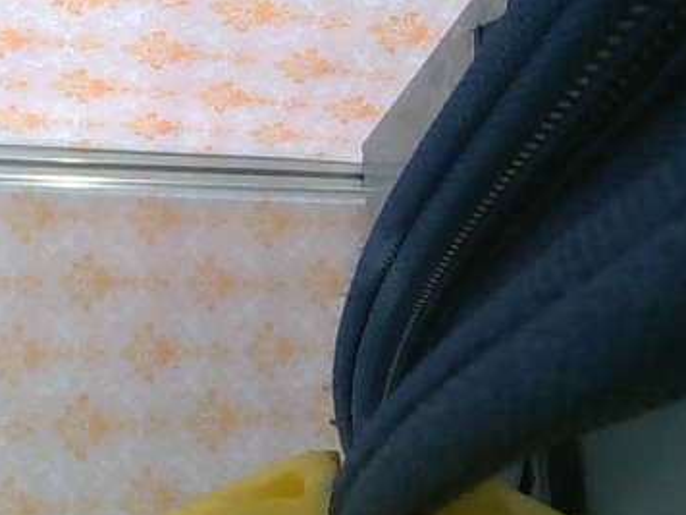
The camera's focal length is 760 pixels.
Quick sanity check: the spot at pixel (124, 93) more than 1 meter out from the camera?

No.

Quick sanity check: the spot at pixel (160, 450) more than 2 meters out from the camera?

No.

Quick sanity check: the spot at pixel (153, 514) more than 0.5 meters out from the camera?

Yes.

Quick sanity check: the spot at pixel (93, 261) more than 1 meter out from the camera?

No.

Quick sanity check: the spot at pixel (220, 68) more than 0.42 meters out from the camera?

Yes.

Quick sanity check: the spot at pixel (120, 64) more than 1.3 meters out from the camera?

No.

